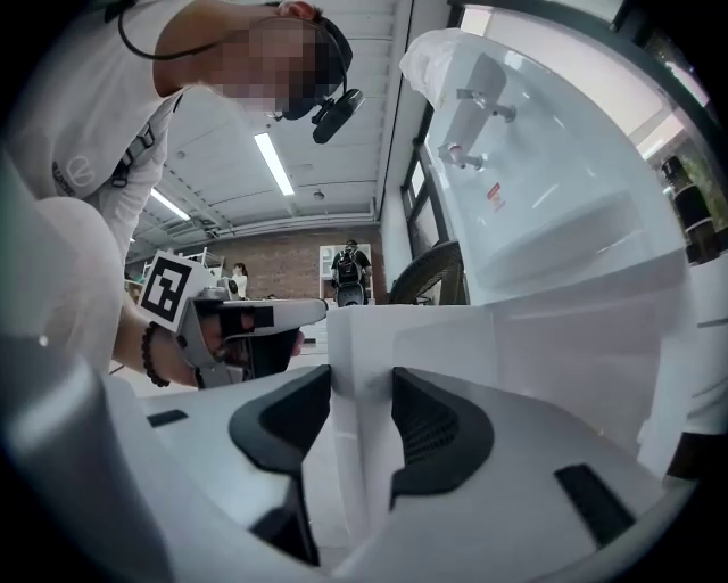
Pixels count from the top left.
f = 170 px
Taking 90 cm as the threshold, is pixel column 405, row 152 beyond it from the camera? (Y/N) Y.
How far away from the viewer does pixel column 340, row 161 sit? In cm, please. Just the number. 239.4
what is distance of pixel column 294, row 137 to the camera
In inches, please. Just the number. 73.4
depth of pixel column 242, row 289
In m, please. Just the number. 2.869
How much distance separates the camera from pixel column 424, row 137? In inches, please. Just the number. 65.5
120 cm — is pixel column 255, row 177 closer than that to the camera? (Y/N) N.
